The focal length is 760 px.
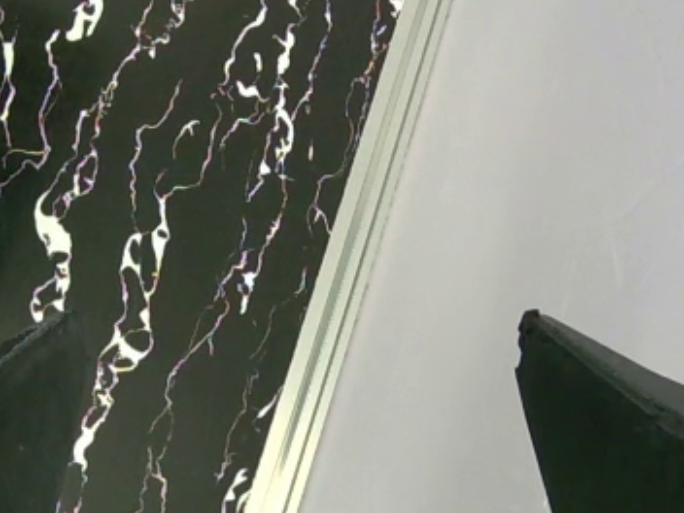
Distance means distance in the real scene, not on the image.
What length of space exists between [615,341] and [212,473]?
0.823ft

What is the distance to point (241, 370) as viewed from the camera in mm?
477

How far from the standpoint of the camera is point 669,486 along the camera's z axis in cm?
9.0

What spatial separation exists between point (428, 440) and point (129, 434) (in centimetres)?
19.8

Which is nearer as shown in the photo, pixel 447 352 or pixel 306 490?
pixel 447 352

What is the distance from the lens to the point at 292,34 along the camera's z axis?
493 mm

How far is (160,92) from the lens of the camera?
0.433 metres

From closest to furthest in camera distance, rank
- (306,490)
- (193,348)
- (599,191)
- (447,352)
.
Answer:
(193,348), (599,191), (447,352), (306,490)

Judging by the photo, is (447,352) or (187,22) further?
(447,352)

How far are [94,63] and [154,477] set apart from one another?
238 millimetres

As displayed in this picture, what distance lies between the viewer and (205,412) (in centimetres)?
46.1

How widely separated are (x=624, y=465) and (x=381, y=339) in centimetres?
47.5

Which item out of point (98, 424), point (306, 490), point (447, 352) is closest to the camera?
point (98, 424)

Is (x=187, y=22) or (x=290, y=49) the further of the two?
(x=290, y=49)

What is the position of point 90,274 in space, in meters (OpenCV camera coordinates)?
(-0.138, 0.010, 0.410)

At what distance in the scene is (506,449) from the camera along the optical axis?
1.543 ft

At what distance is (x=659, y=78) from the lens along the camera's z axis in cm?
48.1

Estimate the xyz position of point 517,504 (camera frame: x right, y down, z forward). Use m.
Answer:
(0.102, 0.144, 0.452)

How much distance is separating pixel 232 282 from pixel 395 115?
0.676 feet

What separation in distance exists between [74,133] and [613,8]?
368mm

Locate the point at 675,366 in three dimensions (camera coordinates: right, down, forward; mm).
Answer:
(177, 58, 415)

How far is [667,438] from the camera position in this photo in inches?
3.53

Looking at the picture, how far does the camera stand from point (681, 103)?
0.465 meters
